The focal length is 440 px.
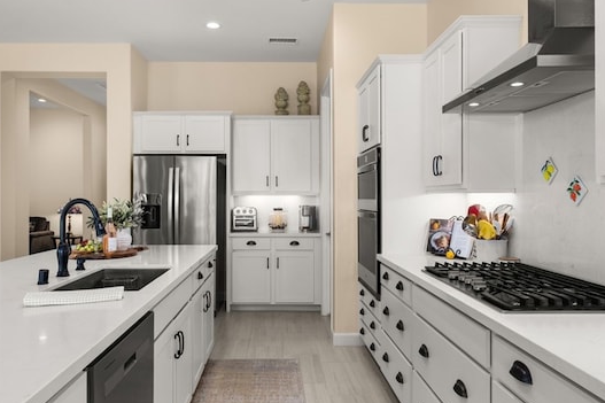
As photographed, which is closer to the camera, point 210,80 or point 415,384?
point 415,384

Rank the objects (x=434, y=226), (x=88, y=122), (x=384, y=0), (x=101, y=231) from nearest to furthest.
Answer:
(x=101, y=231), (x=434, y=226), (x=384, y=0), (x=88, y=122)

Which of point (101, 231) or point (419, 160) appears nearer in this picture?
point (101, 231)

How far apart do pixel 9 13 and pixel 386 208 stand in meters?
3.84

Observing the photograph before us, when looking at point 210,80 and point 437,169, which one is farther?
point 210,80

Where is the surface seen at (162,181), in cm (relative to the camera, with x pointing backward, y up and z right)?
(-470, 21, -151)

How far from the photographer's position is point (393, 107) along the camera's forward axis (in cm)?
317

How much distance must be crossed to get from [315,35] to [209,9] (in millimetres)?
1169

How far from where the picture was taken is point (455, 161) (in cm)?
264

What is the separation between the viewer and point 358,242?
3.77 m

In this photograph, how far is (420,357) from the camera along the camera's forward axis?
2189mm

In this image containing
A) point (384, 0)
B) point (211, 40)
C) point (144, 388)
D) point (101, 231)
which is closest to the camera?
point (144, 388)

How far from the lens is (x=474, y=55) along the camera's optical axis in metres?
2.51

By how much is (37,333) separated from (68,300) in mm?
312

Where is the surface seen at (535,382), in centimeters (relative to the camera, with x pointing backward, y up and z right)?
(-123, -49, 63)

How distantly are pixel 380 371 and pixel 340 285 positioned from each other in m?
0.91

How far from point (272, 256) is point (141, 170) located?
1715 millimetres

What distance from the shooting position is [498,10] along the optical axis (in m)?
2.69

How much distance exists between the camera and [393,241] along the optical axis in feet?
10.3

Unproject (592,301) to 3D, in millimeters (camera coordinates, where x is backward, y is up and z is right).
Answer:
(-1547, -337, 976)

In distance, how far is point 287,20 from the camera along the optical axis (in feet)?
13.9

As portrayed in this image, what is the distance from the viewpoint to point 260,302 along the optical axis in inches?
196

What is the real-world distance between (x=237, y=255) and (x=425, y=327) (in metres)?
3.13
